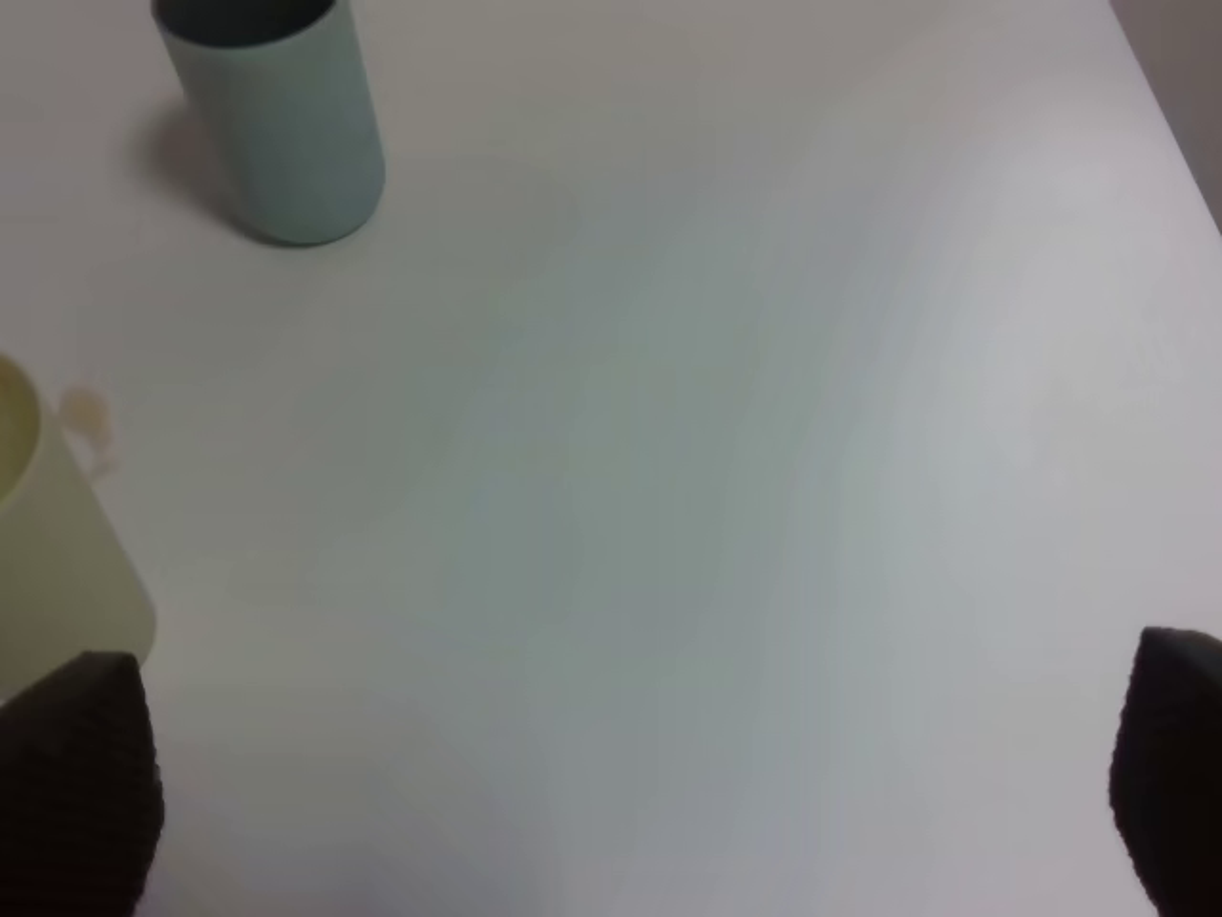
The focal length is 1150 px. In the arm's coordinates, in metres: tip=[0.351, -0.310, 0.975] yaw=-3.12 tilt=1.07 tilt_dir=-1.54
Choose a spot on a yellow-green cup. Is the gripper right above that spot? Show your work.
Yellow-green cup: pixel (48, 554)
Spot straight below the gripper: below the picture
Gap right in the picture ≈ -0.148 m
Gap up in the picture ≈ 0.115 m
Picture right, in the arm's axes = (cos(yaw), sin(yaw)) = (cos(-3.12), sin(-3.12)) = (-1.000, -0.022)
Picture up, in the arm's axes = (-sin(yaw), cos(yaw)) = (0.022, -1.000)
Move = gap right × picture right + gap up × picture up = -0.148 × (-1.000, -0.022) + 0.115 × (0.022, -1.000) = (0.151, -0.112) m
New position = tip + move = (0.351, -0.310) + (0.151, -0.112) = (0.502, -0.422) m
Length of the move = √(0.151² + (-0.112)²) = 0.188 m
Lined up (within 0.02 m)? 0.188 ≥ 0.02, so no
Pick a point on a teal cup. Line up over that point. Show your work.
Teal cup: pixel (277, 115)
Spot straight below the gripper: below the picture
Gap right in the picture ≈ -0.122 m
Gap up in the picture ≈ 0.301 m
Picture right, in the arm's axes = (cos(yaw), sin(yaw)) = (cos(-3.12), sin(-3.12)) = (-1.000, -0.022)
Picture up, in the arm's axes = (-sin(yaw), cos(yaw)) = (0.022, -1.000)
Move = gap right × picture right + gap up × picture up = -0.122 × (-1.000, -0.022) + 0.301 × (0.022, -1.000) = (0.129, -0.298) m
New position = tip + move = (0.351, -0.310) + (0.129, -0.298) = (0.480, -0.608) m
Length of the move = √(0.129² + (-0.298)²) = 0.325 m
Already lined up (within 0.02 m)? 0.325 ≥ 0.02, so no
